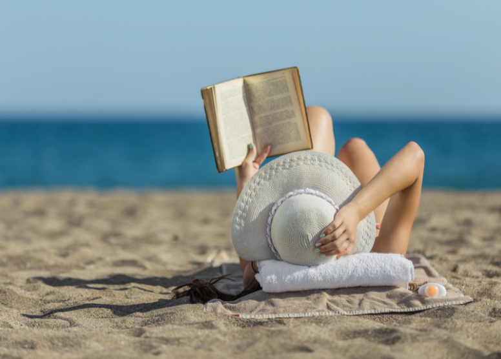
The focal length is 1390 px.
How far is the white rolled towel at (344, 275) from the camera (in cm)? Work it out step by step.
Edge pixels: (255, 275), (413, 270)
True span ≈ 35.2 cm
Apparent span = √((413 − 255)² + (275 − 270)²) = 158 px
Depth = focal length × true span ÷ apparent span = 1390 × 35.2 ÷ 158 = 309.7 cm
